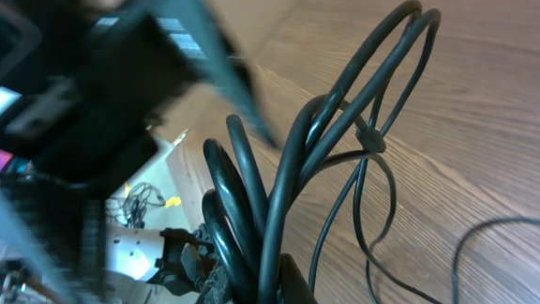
Depth check: which is nearer the camera, the spot at (38, 203) or the spot at (169, 296)? Return JSON. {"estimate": "spot at (38, 203)"}
How far from the camera would you say the spot at (136, 185) is? (Unit: cm) Roughly is fine. Return JSON. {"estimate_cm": 307}
depth from camera for the spot at (189, 211)
(Unit: cm) Roughly is fine. Return JSON. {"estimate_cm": 76}
what is distance of the spot at (117, 114) to the camera
(Unit: cm) Roughly is fine. Return JSON. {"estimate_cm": 16}
Is the spot at (509, 154) nearer to the camera than the spot at (95, 138), or the other way round? Return JSON. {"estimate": "spot at (95, 138)"}
Estimate the real-world distance between the spot at (189, 211) and the spot at (136, 185). (Unit: cm) Roughly is fine. Return JSON. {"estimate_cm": 259}
